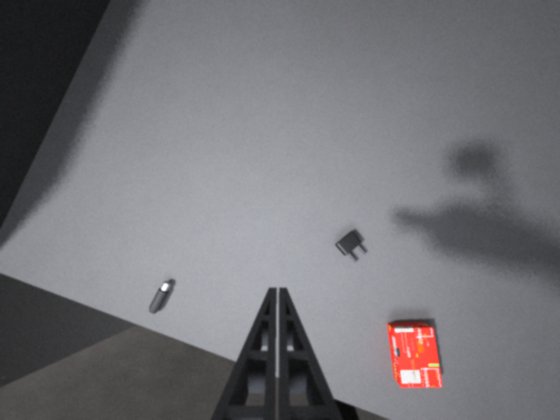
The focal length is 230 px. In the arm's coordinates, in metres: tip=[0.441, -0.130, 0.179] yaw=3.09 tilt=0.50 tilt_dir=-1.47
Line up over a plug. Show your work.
Plug: at (159, 297)
Spot straight below the gripper: (291, 264)
Gap right in the image ≈ -0.210 m
Gap up in the image ≈ -0.052 m
Image right, in the arm's axes = (cos(yaw), sin(yaw)) = (cos(3.09), sin(3.09)) = (-0.999, 0.052)
Image up, in the arm's axes = (-sin(yaw), cos(yaw)) = (-0.052, -0.999)
Move = gap right · image right + gap up · image up = -0.210 · (-0.999, 0.052) + (-0.052) · (-0.052, -0.999) = (0.212, 0.041) m
Goal = tip + move = (0.441, -0.130) + (0.212, 0.041) = (0.653, -0.089) m
Distance to move = √(0.212² + 0.041²) = 0.216 m
Lined up before the move (within 0.02 m)? 0.216 ≥ 0.02, so no
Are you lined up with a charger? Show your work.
Charger: at (349, 244)
Spot straight below the gripper: (291, 264)
Gap right in the image ≈ 0.088 m
Gap up in the image ≈ 0.033 m
Image right, in the arm's axes = (cos(yaw), sin(yaw)) = (cos(3.09), sin(3.09)) = (-0.999, 0.052)
Image up, in the arm's axes = (-sin(yaw), cos(yaw)) = (-0.052, -0.999)
Move = gap right · image right + gap up · image up = 0.088 · (-0.999, 0.052) + 0.033 · (-0.052, -0.999) = (-0.090, -0.028) m
Goal = tip + move = (0.441, -0.130) + (-0.090, -0.028) = (0.351, -0.158) m
Distance to move = √((-0.090)² + (-0.028)²) = 0.094 m
Lined up (within 0.02 m)? 0.094 ≥ 0.02, so no
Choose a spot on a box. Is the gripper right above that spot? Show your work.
Box: at (414, 354)
Spot straight below the gripper: (291, 264)
Gap right in the image ≈ 0.166 m
Gap up in the image ≈ -0.117 m
Image right, in the arm's axes = (cos(yaw), sin(yaw)) = (cos(3.09), sin(3.09)) = (-0.999, 0.052)
Image up, in the arm's axes = (-sin(yaw), cos(yaw)) = (-0.052, -0.999)
Move = gap right · image right + gap up · image up = 0.166 · (-0.999, 0.052) + (-0.117) · (-0.052, -0.999) = (-0.160, 0.126) m
Goal = tip + move = (0.441, -0.130) + (-0.160, 0.126) = (0.281, -0.004) m
Distance to move = √((-0.160)² + 0.126²) = 0.204 m
Lined up (within 0.02 m)? 0.204 ≥ 0.02, so no
